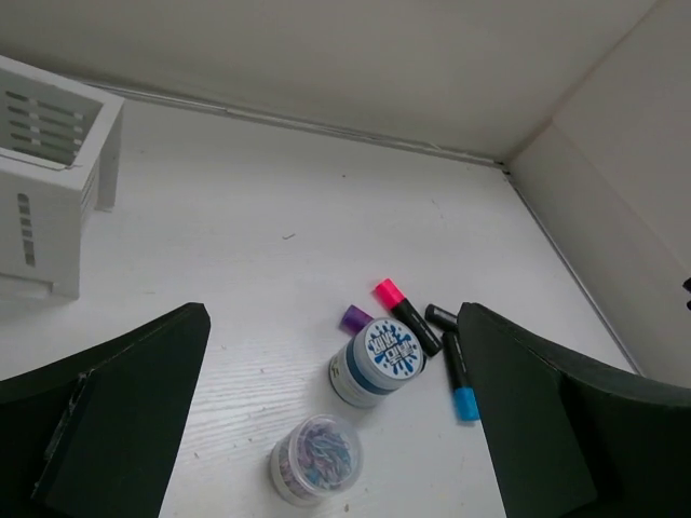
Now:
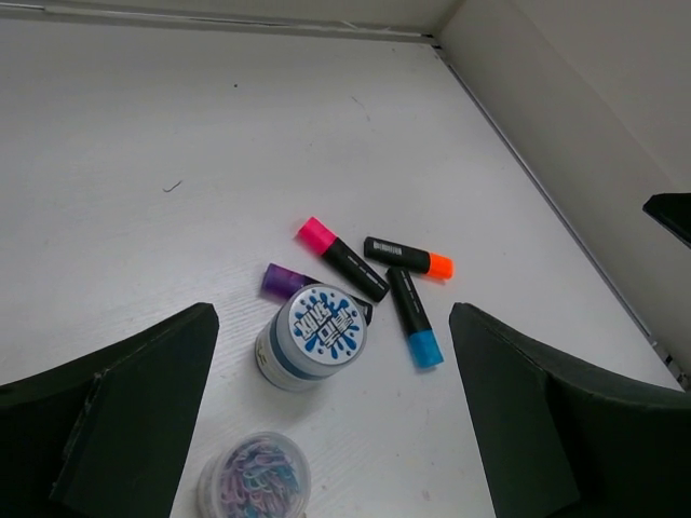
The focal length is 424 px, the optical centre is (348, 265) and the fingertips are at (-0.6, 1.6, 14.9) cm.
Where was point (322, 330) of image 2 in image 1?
[388, 351]
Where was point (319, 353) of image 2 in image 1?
[384, 367]
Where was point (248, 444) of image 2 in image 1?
[319, 423]
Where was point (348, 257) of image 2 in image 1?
[412, 315]
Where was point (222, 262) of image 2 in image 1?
[315, 297]
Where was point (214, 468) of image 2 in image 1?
[292, 434]
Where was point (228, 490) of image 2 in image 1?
[299, 451]
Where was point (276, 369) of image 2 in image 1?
[346, 380]
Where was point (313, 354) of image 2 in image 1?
[380, 366]
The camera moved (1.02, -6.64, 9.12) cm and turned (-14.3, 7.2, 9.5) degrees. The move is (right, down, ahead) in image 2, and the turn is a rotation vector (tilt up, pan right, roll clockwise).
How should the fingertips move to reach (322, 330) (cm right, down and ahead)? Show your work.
In image 1: (388, 351)
Lens distortion: small
Without the rotation = (388, 351) rotated by (14.3, -7.2, -9.5) degrees = (339, 241)
Disparity in y = 241 - 330 = -89 px
Pixels from centre = 241 - 265 = -24 px
Depth = (focal length * move down - pixels from centre * move ahead) / disparity = (424 * (-6.64) - (-24) * 9.12) / (-89) = (-2815.36 - (-218.88)) / (-89) = -2596.48 / (-89) = 29.2 cm
Right of the camera = (x - centre x) * depth / focal length = (322 - 348) * 29.2 / 424 = -1.8 cm
Down from the camera = (y - centre y) * depth / focal length = (330 - 265) * 29.2 / 424 = 4.5 cm
From the fingertips = (right, down, depth) - fingertips = (-1.8, 4.5, 29.2) - (-0.6, 1.6, 14.9) = (-1.2, 2.9, 14.3) cm
Would the fingertips close on that exact spot? no
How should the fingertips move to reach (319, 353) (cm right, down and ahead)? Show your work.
In image 1: (384, 367)
Lens distortion: small
Without the rotation = (384, 367) rotated by (14.3, -7.2, -9.5) degrees = (338, 257)
Disparity in y = 257 - 353 = -96 px
Pixels from centre = 257 - 265 = -8 px
Depth = (focal length * move down - pixels from centre * move ahead) / disparity = (424 * (-6.64) - (-8) * 9.12) / (-96) = (-2815.36 - (-72.96)) / (-96) = -2742.4 / (-96) = 28.6 cm
Right of the camera = (x - centre x) * depth / focal length = (319 - 348) * 28.6 / 424 = -2.0 cm
Down from the camera = (y - centre y) * depth / focal length = (353 - 265) * 28.6 / 424 = 5.9 cm
From the fingertips = (right, down, depth) - fingertips = (-2.0, 5.9, 28.6) - (-0.6, 1.6, 14.9) = (-1.4, 4.3, 13.7) cm
Would the fingertips close on that exact spot? no
